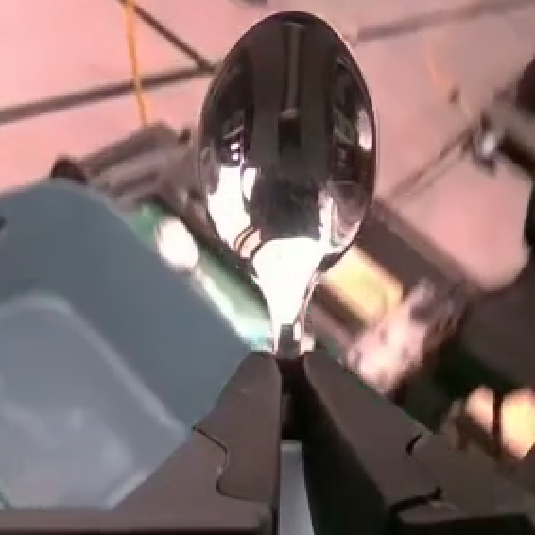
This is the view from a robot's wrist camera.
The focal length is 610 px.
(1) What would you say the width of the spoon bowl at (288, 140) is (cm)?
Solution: 3 centimetres wide.
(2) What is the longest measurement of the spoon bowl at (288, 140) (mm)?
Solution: Maybe 58 millimetres.
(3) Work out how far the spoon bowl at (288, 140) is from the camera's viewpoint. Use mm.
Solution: It's 103 millimetres away.
